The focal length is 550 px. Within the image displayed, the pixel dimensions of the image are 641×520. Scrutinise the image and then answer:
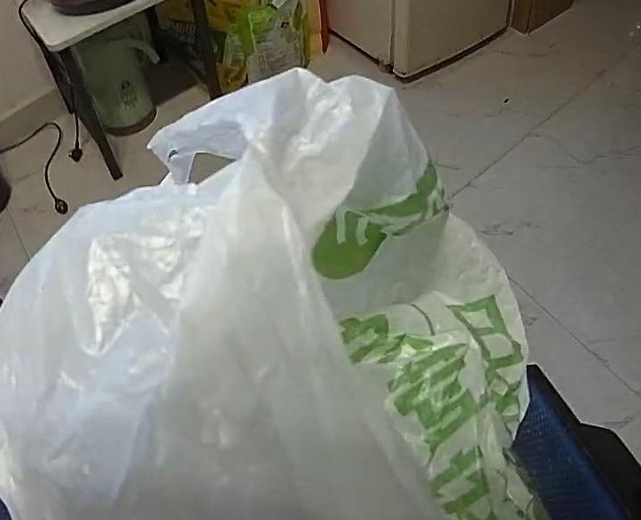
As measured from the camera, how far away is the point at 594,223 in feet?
3.78

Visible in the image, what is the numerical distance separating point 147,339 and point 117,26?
131.8 centimetres

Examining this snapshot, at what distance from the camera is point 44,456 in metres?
0.07

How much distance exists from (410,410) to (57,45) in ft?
3.65

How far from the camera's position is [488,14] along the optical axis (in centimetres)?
143.4

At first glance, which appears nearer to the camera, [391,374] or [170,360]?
[170,360]

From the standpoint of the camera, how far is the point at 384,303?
0.10m

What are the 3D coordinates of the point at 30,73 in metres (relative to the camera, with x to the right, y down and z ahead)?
(-0.818, -0.520, 1.324)

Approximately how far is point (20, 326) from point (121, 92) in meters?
1.36

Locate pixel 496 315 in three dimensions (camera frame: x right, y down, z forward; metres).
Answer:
(0.035, 0.011, 0.104)

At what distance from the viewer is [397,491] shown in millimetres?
76

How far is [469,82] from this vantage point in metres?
1.43

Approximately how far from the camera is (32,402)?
0.229ft

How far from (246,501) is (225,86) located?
1462 millimetres

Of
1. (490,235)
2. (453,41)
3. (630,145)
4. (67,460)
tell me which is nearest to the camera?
(67,460)

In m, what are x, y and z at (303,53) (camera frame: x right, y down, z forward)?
(-0.043, -0.575, 1.451)

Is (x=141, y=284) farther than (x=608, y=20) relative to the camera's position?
No

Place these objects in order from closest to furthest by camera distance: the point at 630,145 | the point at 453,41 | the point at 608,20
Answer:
1. the point at 630,145
2. the point at 453,41
3. the point at 608,20

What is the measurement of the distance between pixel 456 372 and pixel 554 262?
3.676ft

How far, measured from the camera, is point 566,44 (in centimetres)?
153.0

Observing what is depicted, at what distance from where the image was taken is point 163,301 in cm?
7.2

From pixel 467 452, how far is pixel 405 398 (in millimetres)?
16

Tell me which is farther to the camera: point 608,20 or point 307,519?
point 608,20
